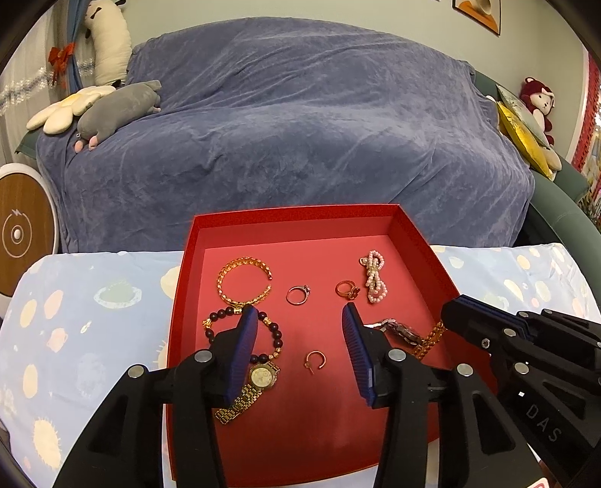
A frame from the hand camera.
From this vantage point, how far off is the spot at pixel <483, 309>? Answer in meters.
The spot at pixel <483, 309> sits about 0.096 m away.
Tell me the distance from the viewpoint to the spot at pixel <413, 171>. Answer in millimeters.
Approximately 667 mm.
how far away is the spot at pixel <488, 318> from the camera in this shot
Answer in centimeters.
Depth: 8.6 cm.
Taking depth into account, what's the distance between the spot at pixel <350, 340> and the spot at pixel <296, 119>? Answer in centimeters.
About 70.4 cm, straight-line.
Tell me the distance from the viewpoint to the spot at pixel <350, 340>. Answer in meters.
It's roughly 0.102 m from the lens.
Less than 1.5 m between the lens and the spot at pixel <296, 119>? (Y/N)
Y
